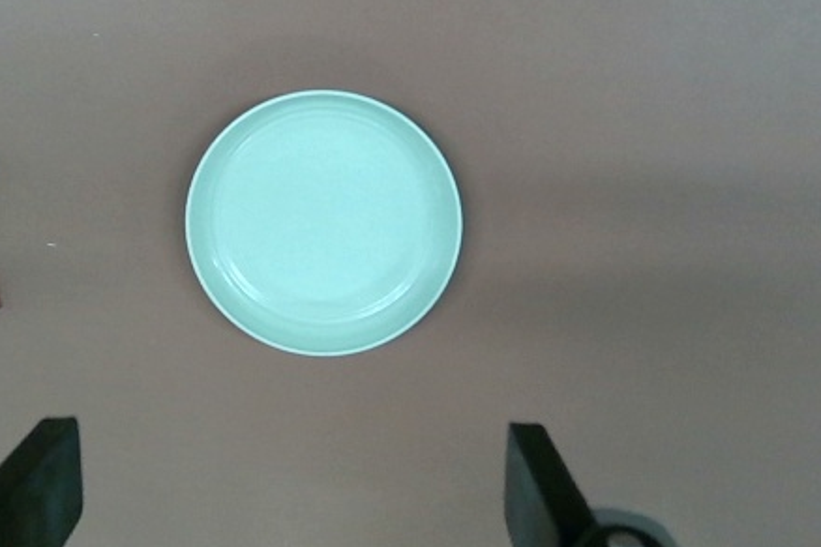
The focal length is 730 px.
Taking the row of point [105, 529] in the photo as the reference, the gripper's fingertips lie above it.
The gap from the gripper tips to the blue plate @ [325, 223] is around 378 mm.
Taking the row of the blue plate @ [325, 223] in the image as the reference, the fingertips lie below it.
